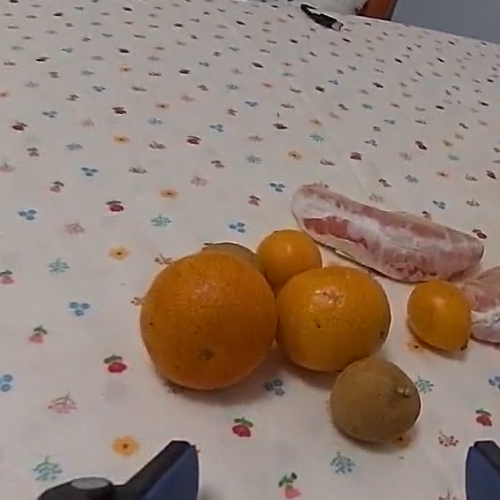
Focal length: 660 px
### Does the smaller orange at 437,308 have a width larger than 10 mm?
yes

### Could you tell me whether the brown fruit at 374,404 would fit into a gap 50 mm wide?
yes

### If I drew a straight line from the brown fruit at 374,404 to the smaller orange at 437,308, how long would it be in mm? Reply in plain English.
From the brown fruit at 374,404 to the smaller orange at 437,308 it is 62 mm.

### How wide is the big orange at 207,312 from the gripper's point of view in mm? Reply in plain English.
For the big orange at 207,312, the width is 40 mm.

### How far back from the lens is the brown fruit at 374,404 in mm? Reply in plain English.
Along the camera's viewing axis, the brown fruit at 374,404 is 197 mm out.

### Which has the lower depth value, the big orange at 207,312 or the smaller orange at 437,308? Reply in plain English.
Of the big orange at 207,312 and the smaller orange at 437,308, the one in front from the camera's view is the big orange.

